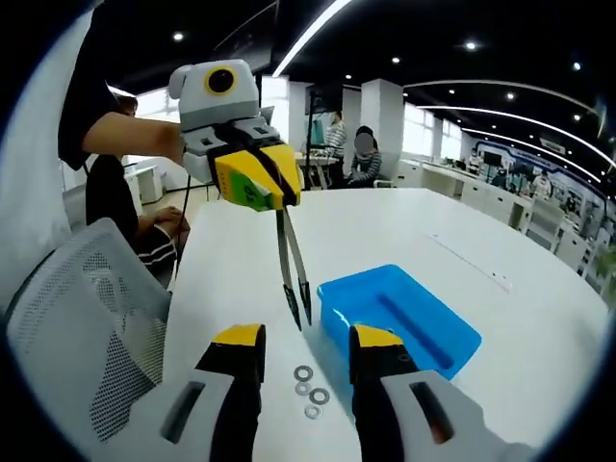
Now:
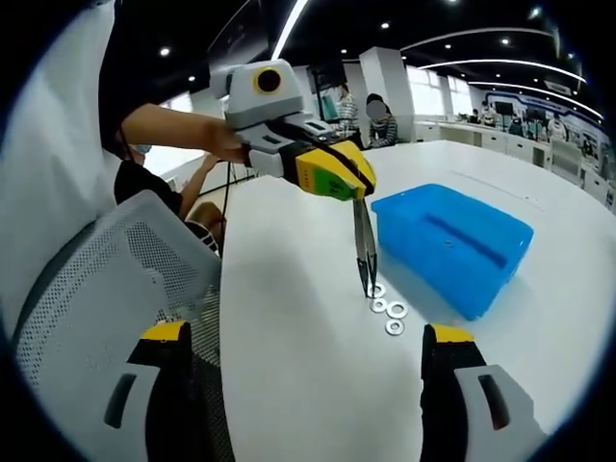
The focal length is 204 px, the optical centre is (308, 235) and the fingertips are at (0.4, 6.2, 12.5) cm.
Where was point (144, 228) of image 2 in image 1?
[101, 259]
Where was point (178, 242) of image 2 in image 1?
[132, 275]
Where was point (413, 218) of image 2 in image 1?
[362, 301]
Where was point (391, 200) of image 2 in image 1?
[343, 283]
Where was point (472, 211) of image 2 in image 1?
[423, 302]
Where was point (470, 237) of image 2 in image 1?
[417, 326]
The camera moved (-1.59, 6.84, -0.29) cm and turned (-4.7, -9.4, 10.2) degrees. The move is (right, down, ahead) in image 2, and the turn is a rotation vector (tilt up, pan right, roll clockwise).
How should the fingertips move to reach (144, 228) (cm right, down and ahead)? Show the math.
Match in image 1: (101, 259)
Lens distortion: too large to triangulate
Estimated depth ≈ 19.9 cm
Right of the camera ≈ -21.1 cm
Down from the camera ≈ -0.9 cm
From the fingertips = (right, down, depth) − fingertips = (-21.1, -0.9, 19.9) − (0.4, 6.2, 12.5) = (-21.5, -7.1, 7.4) cm
Between the fingers? no
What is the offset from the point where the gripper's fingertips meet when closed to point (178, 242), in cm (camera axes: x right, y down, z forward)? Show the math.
Match in image 1: (132, 275)
Lens distortion: too large to triangulate
Estimated depth ≈ 24.2 cm
Right of the camera ≈ -18.2 cm
Down from the camera ≈ 0.9 cm
From the fingertips = (right, down, depth) − fingertips = (-18.2, 0.9, 24.2) − (0.4, 6.2, 12.5) = (-18.6, -5.3, 11.7) cm
Between the fingers? no
